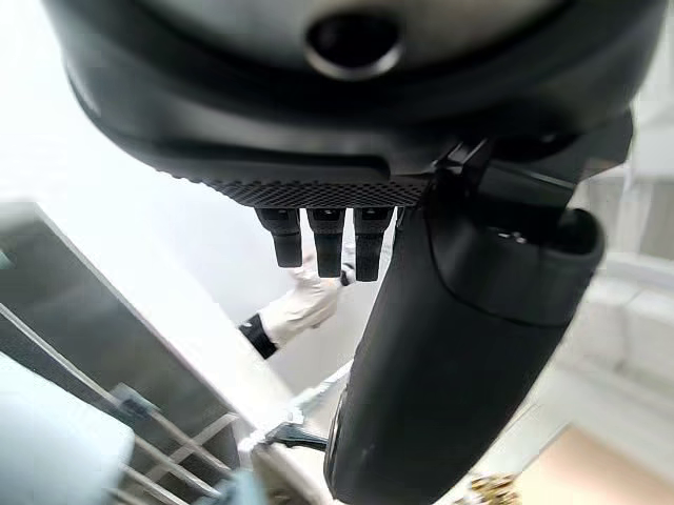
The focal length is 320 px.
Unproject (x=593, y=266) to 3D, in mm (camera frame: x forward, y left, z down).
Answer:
(58, -44, 0)

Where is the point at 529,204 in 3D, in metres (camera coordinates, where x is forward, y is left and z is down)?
(0.060, -0.034, -0.011)

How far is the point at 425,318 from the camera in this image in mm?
70

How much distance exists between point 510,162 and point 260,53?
1.81 inches

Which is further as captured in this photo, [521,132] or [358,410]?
[358,410]

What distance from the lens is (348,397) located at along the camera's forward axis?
0.10 meters

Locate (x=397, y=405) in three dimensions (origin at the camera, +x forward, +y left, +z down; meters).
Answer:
(0.079, -0.011, 0.035)

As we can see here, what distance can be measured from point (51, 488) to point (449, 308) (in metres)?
0.19

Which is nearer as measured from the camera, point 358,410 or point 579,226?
point 579,226

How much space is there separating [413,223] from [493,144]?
0.85 inches

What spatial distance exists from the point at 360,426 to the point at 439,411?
0.02 meters

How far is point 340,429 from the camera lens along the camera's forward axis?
9.9 centimetres

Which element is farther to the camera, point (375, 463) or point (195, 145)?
point (375, 463)

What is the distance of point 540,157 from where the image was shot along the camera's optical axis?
0.188ft

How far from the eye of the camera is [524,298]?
0.06 meters

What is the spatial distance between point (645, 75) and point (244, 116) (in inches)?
2.62

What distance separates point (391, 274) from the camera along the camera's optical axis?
0.08 meters

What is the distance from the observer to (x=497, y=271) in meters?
0.06

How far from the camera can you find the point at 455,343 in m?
0.07

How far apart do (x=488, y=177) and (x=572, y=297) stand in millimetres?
28

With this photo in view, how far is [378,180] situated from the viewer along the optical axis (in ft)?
0.23
